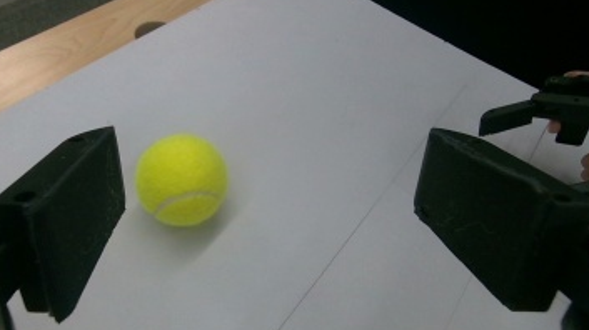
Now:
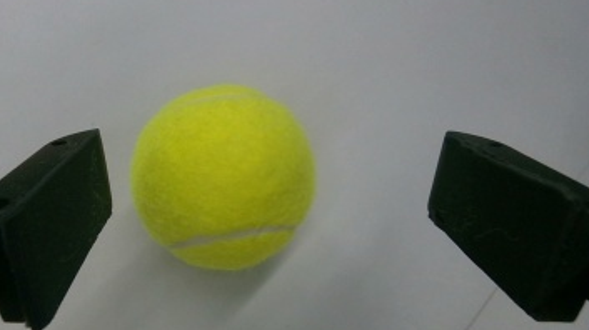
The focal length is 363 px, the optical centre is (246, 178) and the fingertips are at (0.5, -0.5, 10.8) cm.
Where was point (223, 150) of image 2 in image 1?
[177, 157]
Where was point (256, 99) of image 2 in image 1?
[192, 137]
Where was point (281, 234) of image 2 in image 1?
[208, 198]
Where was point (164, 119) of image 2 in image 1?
[150, 149]
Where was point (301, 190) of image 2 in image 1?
[216, 175]
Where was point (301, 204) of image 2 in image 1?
[217, 182]
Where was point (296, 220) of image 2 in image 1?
[216, 191]
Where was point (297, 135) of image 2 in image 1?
[213, 152]
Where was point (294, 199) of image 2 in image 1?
[213, 179]
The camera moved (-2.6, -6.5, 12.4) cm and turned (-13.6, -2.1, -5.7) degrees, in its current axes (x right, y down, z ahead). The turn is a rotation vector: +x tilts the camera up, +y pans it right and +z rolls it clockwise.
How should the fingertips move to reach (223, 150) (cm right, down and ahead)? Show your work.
In image 1: (177, 157)
Lens distortion: small
With the camera's turn undone = (177, 157) rotated by (13.6, 2.1, 5.7) degrees = (195, 62)
Parallax in y = 62 − 150 = -88 px
Pixels from centre = 62 − 178 = -116 px
Depth = (focal length × move down − pixels from centre × move ahead) ÷ parallax = (363 × (-6.5) − (-116) × 12.4) ÷ (-88) = (-2359.5 − (-1438.4)) ÷ (-88) = -921.1 ÷ (-88) = 10.5 cm
Right of the camera = (x − centre x) × depth ÷ focal length = (223 − 246) × 10.5 ÷ 363 = -0.7 cm
Down from the camera = (y − centre y) × depth ÷ focal length = (150 − 178) × 10.5 ÷ 363 = -0.8 cm
Offset = (right, down, depth) − fingertips = (-0.7, -0.8, 10.5) − (0.5, -0.5, 10.8) = (-1.2, -0.3, -0.3) cm
Between the fingers? yes
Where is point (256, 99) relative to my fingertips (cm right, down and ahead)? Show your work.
In image 1: (192, 137)
Lens distortion: small
With the camera's turn undone = (192, 137) rotated by (13.6, 2.1, 5.7) degrees = (212, 41)
Parallax in y = 41 − 99 = -58 px
Pixels from centre = 41 − 178 = -137 px
Depth = (focal length × move down − pixels from centre × move ahead) ÷ parallax = (363 × (-6.5) − (-137) × 12.4) ÷ (-58) = (-2359.5 − (-1698.8)) ÷ (-58) = -660.7 ÷ (-58) = 11.4 cm
Right of the camera = (x − centre x) × depth ÷ focal length = (256 − 246) × 11.4 ÷ 363 = 0.3 cm
Down from the camera = (y − centre y) × depth ÷ focal length = (99 − 178) × 11.4 ÷ 363 = -2.5 cm
Offset = (right, down, depth) − fingertips = (0.3, -2.5, 11.4) − (0.5, -0.5, 10.8) = (-0.2, -2.0, 0.6) cm
Between the fingers? maybe
